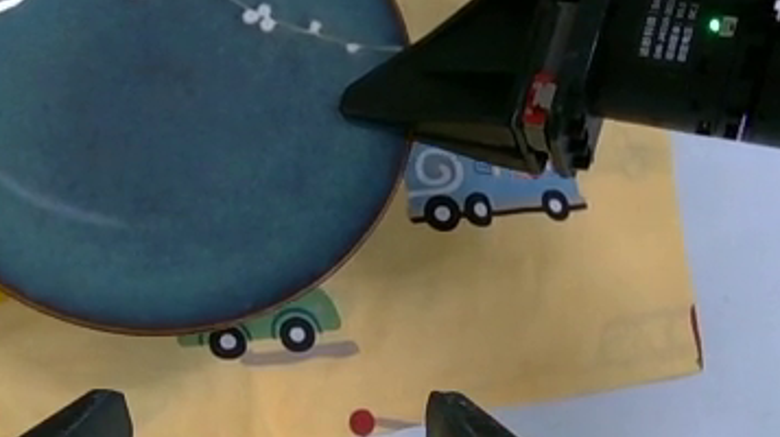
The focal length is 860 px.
[INFO] the blue plate at (147, 84) side relative to gripper (left/right): left
[INFO] the blue plate at (147, 84) offset from the gripper tips along pointing direction: 22.6 centimetres
